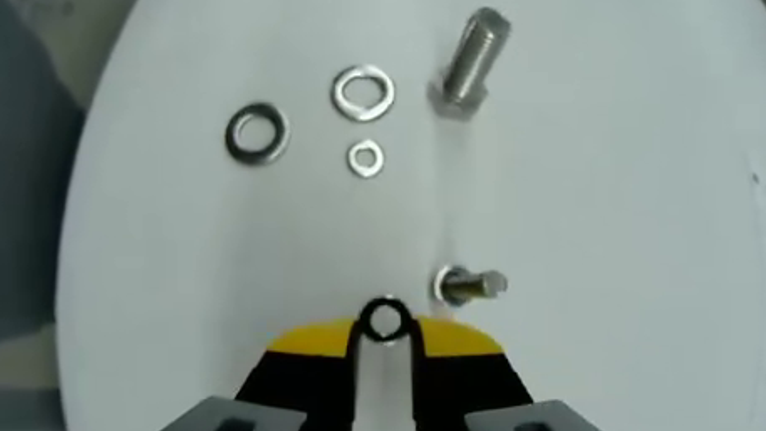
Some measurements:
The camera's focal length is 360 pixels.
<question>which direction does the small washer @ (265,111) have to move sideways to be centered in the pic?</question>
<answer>right</answer>
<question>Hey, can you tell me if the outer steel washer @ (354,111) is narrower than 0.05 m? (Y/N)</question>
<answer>Y.</answer>
